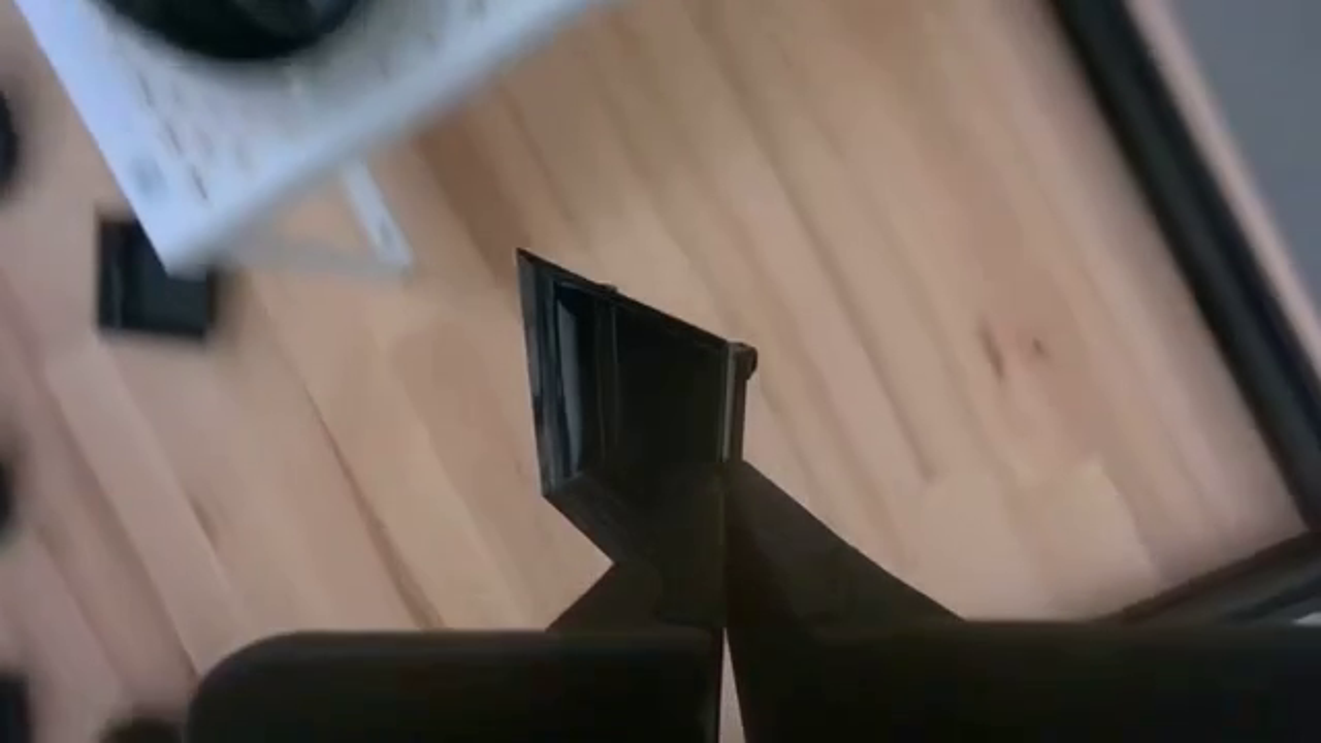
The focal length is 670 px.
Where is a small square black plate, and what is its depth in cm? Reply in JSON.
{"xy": [153, 302], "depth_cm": 32.9}
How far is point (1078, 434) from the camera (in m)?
0.297
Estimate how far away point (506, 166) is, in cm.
31.7
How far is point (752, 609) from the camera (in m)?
0.079
